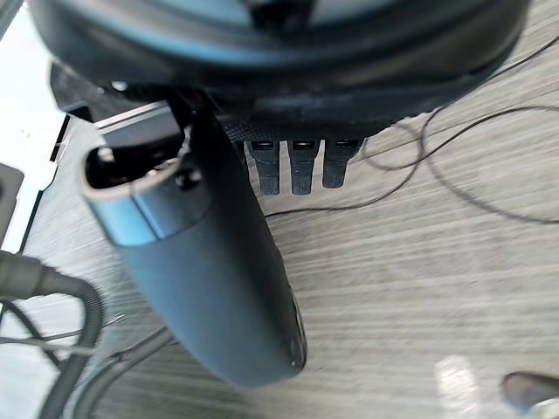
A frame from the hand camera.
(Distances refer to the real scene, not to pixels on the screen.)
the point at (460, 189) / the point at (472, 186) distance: 0.021 m
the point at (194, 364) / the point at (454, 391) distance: 0.719 m
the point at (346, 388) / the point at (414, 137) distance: 0.610 m
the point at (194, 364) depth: 0.850 m
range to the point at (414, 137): 0.660 m
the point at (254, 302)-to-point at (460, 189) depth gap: 0.502 m
